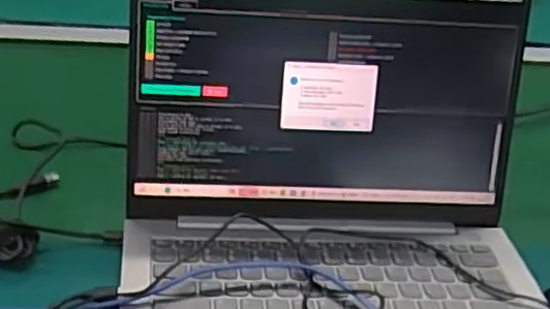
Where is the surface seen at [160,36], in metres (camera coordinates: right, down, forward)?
(-0.090, -0.093, 0.556)

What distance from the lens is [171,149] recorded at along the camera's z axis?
22.50 inches

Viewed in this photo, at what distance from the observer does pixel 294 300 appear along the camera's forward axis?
0.52 metres

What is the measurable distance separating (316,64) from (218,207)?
0.14 metres

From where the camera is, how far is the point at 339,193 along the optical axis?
61.2 cm

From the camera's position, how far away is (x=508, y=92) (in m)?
0.62

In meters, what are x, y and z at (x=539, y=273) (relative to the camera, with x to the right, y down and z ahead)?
(0.216, 0.098, 0.596)

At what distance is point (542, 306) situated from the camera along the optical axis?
1.801 ft

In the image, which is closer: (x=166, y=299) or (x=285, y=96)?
(x=166, y=299)

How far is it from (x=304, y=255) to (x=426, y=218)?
12.9 centimetres

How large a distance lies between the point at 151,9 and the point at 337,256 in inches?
9.62

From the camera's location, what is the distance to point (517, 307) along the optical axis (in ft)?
1.79

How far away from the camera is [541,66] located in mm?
953

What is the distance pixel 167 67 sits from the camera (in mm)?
562

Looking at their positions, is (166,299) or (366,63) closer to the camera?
(166,299)

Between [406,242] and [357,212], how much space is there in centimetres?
5.1

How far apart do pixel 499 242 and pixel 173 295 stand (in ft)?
0.94

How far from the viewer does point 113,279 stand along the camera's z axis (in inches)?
20.22

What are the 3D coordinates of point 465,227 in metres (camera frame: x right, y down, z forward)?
(0.164, 0.064, 0.625)

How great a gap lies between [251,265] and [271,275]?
1.8 cm
